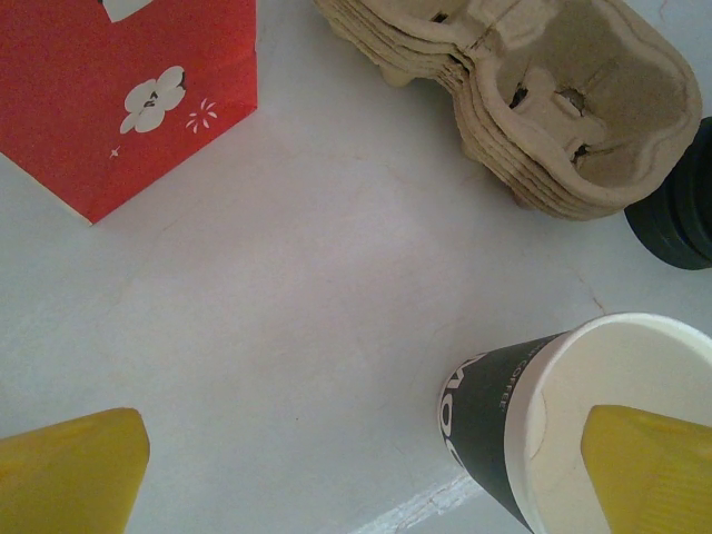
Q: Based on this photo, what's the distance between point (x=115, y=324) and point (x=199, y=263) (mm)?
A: 49
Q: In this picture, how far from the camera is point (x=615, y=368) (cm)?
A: 17.7
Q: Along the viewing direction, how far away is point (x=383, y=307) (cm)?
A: 23.6
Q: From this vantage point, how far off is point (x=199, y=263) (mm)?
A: 224
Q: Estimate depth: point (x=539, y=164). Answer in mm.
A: 197
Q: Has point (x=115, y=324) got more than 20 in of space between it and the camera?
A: Nope.
